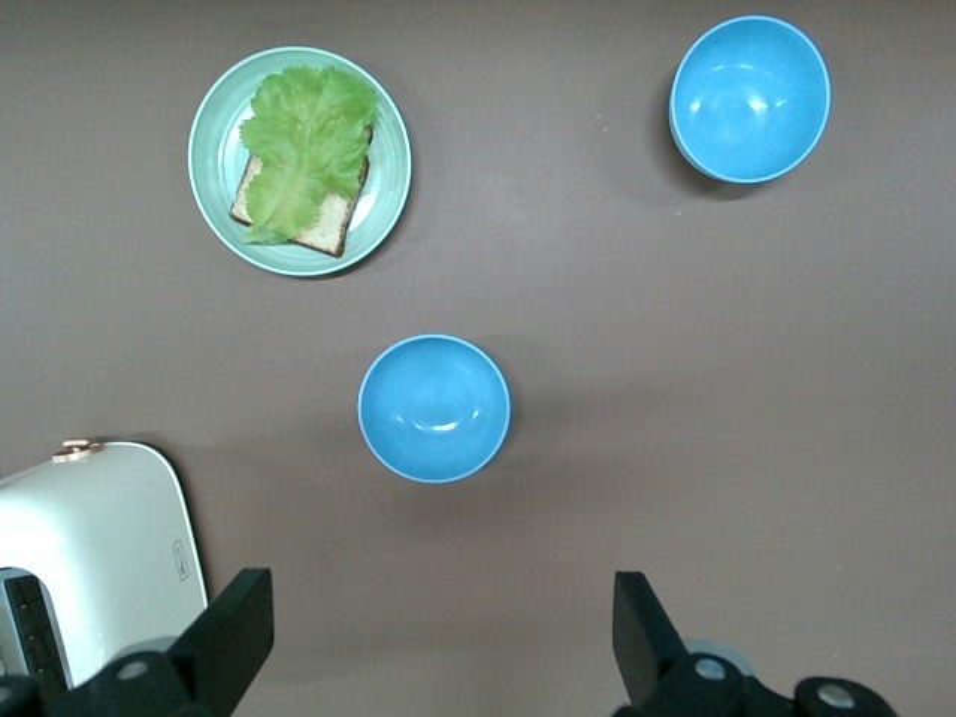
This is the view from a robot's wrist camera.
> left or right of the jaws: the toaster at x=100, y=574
left
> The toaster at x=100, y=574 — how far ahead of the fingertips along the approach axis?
0.263 m
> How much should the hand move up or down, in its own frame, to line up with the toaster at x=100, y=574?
down by 0.121 m
